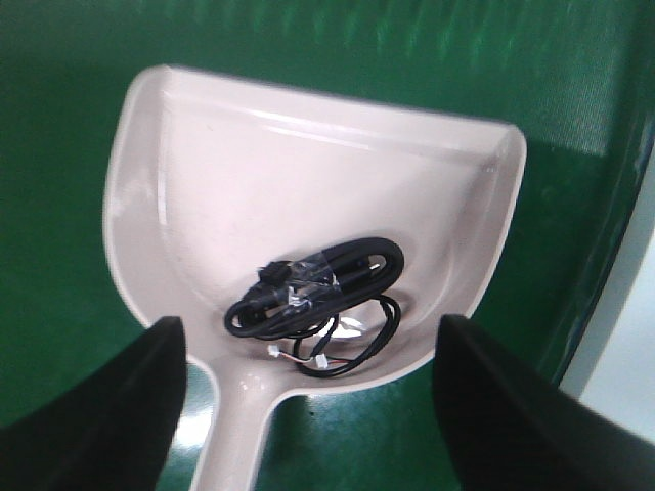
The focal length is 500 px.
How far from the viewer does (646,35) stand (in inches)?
11.76

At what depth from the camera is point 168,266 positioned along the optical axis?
32.3 centimetres

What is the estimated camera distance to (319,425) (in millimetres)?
313

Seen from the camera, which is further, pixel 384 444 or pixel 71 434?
pixel 384 444

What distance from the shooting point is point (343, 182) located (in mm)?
320

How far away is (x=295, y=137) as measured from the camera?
32.7 cm

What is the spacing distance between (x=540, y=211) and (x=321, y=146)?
0.449 ft

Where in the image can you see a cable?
(316, 293)

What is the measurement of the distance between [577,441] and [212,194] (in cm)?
28.8

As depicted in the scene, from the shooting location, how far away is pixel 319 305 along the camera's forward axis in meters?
0.285

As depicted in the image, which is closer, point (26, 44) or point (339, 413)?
point (339, 413)

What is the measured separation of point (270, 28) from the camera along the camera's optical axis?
0.336m

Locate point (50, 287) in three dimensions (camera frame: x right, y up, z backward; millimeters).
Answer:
(-182, -43, -352)

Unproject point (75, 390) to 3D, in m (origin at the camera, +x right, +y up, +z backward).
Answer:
(-0.038, -0.026, -0.081)

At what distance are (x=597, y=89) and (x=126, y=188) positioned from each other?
11.29 inches

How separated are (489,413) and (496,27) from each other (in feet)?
0.919

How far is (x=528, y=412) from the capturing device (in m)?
0.078

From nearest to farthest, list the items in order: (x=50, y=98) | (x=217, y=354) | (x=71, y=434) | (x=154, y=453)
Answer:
(x=71, y=434) < (x=154, y=453) < (x=217, y=354) < (x=50, y=98)
